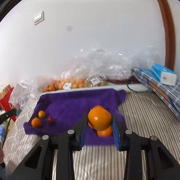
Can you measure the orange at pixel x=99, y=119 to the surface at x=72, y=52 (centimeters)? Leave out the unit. 45.6
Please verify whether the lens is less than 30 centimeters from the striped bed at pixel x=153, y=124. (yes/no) Yes.
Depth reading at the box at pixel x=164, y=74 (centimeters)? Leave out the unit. 24.6
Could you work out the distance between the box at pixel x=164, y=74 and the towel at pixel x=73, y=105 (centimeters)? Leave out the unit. 40.5
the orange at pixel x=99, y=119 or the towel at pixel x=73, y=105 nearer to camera orange
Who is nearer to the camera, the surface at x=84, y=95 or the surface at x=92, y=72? surface at x=84, y=95
